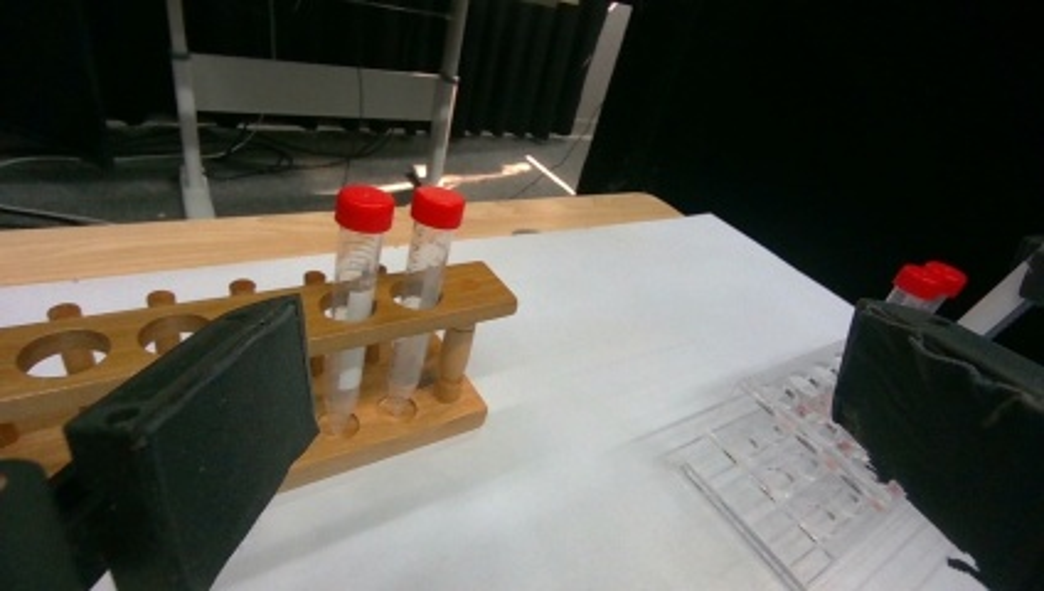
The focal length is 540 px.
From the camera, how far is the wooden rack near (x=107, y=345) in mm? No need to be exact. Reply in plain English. In this image, the depth of the wooden rack near (x=107, y=345) is roughly 175 mm.
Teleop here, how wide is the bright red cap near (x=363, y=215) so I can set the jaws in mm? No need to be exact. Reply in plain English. For the bright red cap near (x=363, y=215), the width is 19 mm.
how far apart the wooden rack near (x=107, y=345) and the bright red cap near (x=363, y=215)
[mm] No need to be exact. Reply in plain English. The direct distance between the wooden rack near (x=107, y=345) and the bright red cap near (x=363, y=215) works out to 94 mm.
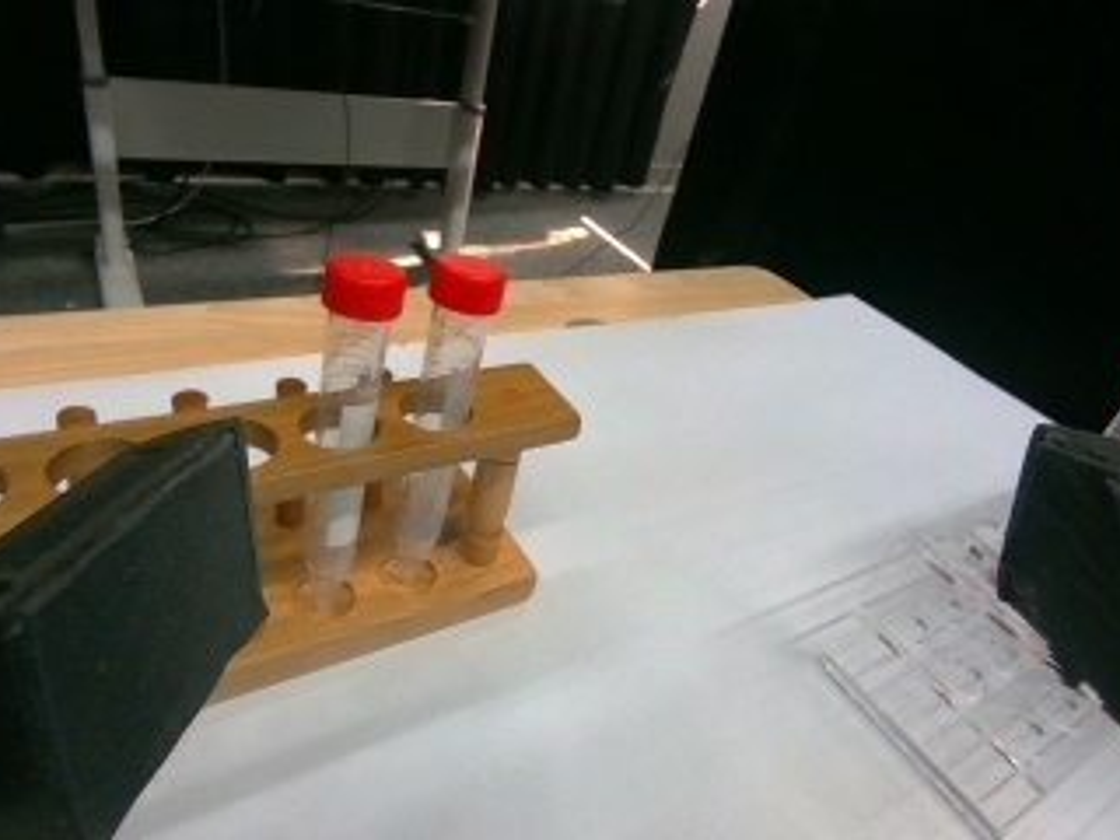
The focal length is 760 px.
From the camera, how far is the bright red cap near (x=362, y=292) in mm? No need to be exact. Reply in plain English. In this image, the depth of the bright red cap near (x=362, y=292) is roughly 190 mm.
